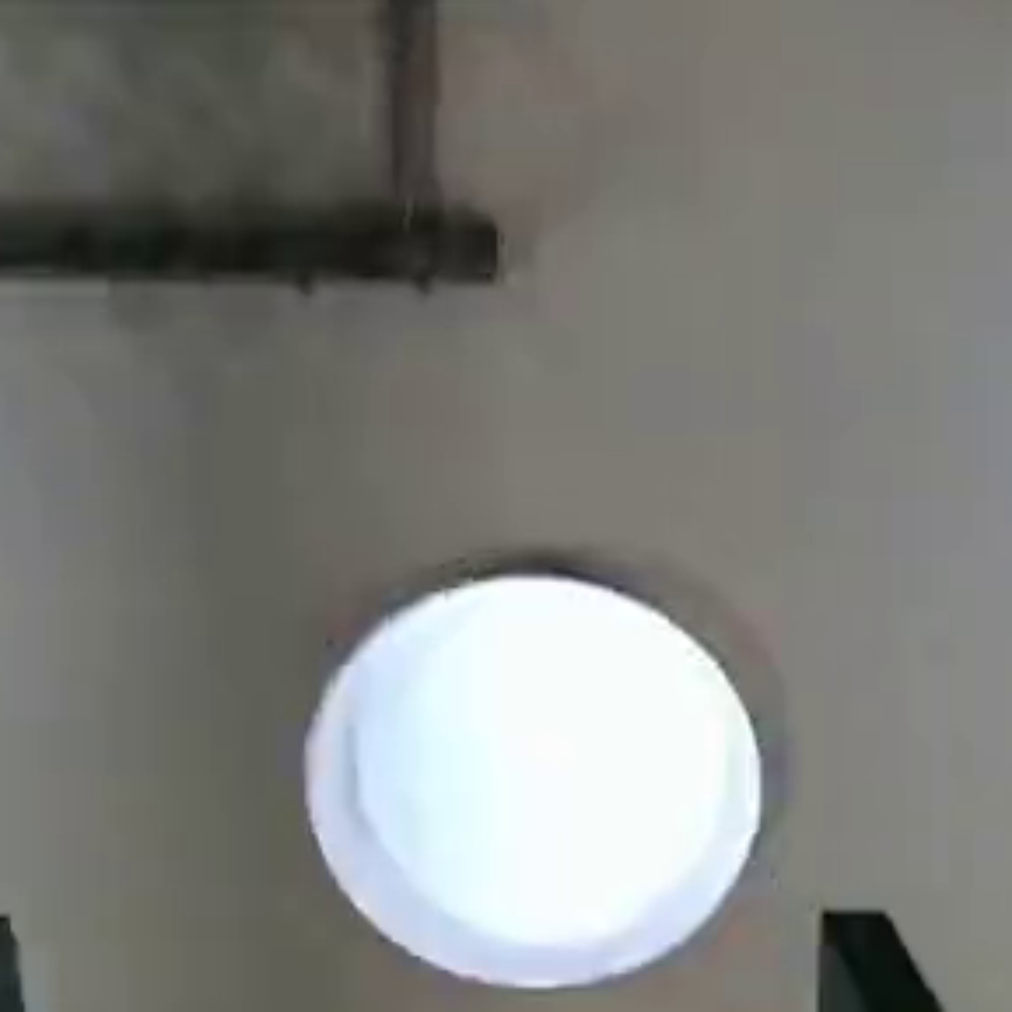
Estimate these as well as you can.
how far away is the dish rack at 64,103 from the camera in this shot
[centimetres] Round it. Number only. 53
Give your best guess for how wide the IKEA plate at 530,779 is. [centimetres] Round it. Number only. 19
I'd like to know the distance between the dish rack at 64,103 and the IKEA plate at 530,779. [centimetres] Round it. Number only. 33
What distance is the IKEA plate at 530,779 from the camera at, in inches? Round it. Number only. 23
